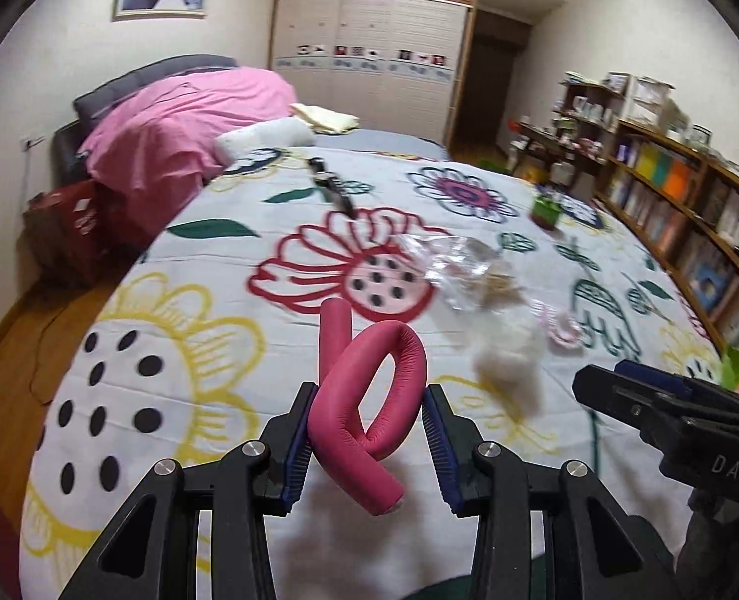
Please report the distance between the lens and the point at (570, 431). (in cm)
15.3
Is it the case that the point at (406, 53) lies farther from the camera than the point at (410, 398)? Answer yes or no.
yes
which one closer to camera, the point at (439, 80) or the point at (186, 279)?
point at (186, 279)
Straight-line distance, the point at (186, 279) to the point at (406, 53)? (in cm)
365.7
How far would I have to move to get from the point at (575, 269) to the point at (439, 80) in a straight line? (in cm)
347.2
What distance is there between the point at (445, 464) and the point at (570, 431)? (in cm)
13.7
